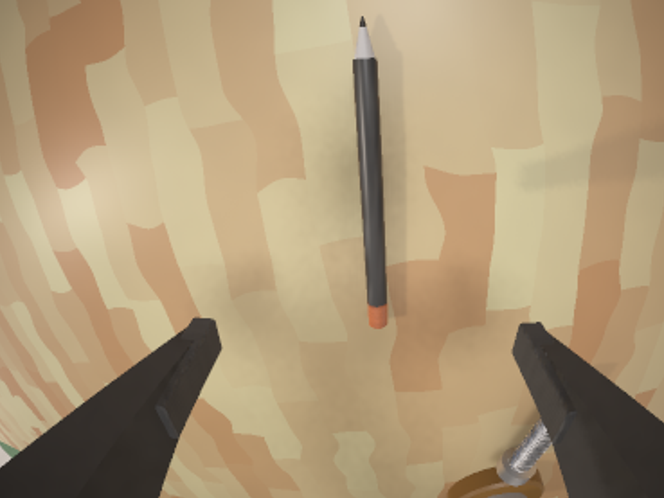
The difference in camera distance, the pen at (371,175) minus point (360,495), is -14cm.
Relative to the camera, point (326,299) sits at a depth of 19cm.
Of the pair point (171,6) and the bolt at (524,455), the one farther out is the bolt at (524,455).
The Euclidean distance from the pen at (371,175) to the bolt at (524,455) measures 22cm.
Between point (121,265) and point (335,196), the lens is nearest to point (335,196).
